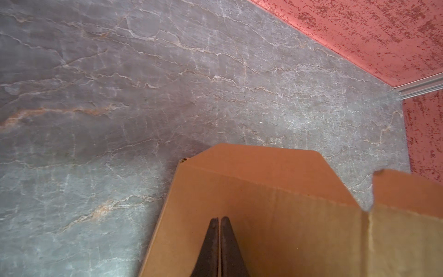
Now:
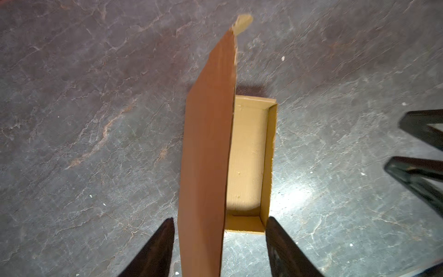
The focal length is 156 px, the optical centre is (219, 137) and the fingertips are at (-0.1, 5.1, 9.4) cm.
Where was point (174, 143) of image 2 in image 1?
[130, 204]
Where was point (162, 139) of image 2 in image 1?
[115, 187]
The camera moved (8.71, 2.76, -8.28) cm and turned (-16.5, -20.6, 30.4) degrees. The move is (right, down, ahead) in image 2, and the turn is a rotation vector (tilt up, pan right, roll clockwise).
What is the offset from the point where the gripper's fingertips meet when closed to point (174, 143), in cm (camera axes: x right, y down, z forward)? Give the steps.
In image 1: (130, 204)
Lens distortion: small
Corrected for the turn = (130, 204) rotated by (16.5, 20.6, -30.4) degrees = (223, 169)
Disparity in x = 223 − 174 = 49 px
Pixels from centre = 223 − 219 = 4 px
Depth = (focal length × move right − pixels from centre × move ahead) / disparity = (156 × 8.71 − 4 × (-8.28)) / 49 = (1358.76 − (-33.12)) / 49 = 1391.88 / 49 = 28.4 cm
Right of the camera = (x − centre x) × depth / focal length = (174 − 219) × 28.4 / 156 = -8.2 cm
Down from the camera = (y − centre y) × depth / focal length = (143 − 137) × 28.4 / 156 = 1.1 cm
From the fingertips = (right, down, depth) − fingertips = (-8.2, 1.1, 28.4) − (-0.1, 5.1, 9.4) = (-8.1, -4.0, 19.0) cm
Between the fingers? no
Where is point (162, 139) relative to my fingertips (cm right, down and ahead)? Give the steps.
In image 1: (115, 187)
Lens distortion: small
Corrected for the turn = (115, 187) rotated by (16.5, 20.6, -30.4) degrees = (206, 163)
Disparity in x = 206 − 162 = 44 px
Pixels from centre = 206 − 219 = -13 px
Depth = (focal length × move right − pixels from centre × move ahead) / disparity = (156 × 8.71 − (-13) × (-8.28)) / 44 = (1358.76 − 107.64) / 44 = 1251.12 / 44 = 28.4 cm
Right of the camera = (x − centre x) × depth / focal length = (162 − 219) × 28.4 / 156 = -10.4 cm
Down from the camera = (y − centre y) × depth / focal length = (139 − 137) × 28.4 / 156 = 0.4 cm
From the fingertips = (right, down, depth) − fingertips = (-10.4, 0.4, 28.4) − (-0.1, 5.1, 9.4) = (-10.3, -4.7, 19.0) cm
Between the fingers? no
